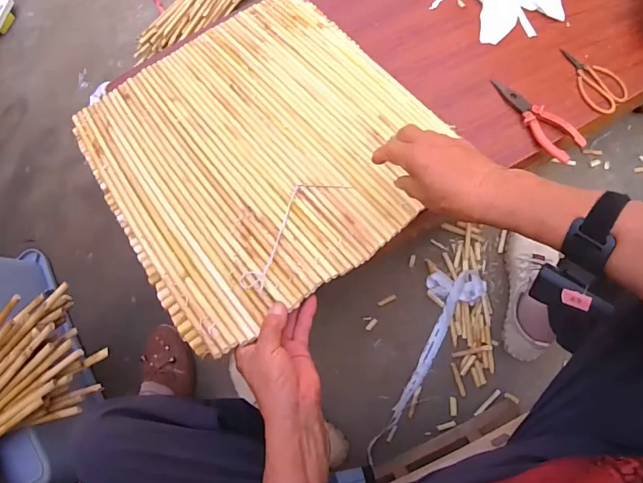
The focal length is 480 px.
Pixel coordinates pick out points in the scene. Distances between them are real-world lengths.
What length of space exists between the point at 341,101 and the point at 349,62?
0.07 meters

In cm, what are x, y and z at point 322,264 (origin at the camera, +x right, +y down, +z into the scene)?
(0.1, 2.3, 49.5)

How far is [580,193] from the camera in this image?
12.59 inches

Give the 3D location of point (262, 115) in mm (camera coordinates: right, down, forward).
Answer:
(-78, -158, 593)

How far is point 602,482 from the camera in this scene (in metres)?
0.22

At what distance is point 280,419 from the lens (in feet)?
1.29

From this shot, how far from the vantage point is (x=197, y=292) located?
0.47m

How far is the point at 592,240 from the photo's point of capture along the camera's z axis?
0.977ft

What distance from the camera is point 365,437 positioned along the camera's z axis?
71.7 centimetres

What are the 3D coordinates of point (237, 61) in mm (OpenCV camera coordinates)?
(-124, -249, 634)

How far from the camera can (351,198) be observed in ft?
1.76

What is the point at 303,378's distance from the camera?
1.393 feet

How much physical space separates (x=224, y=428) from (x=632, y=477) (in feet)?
1.20

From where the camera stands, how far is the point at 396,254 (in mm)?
773

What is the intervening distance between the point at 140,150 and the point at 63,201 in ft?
1.71
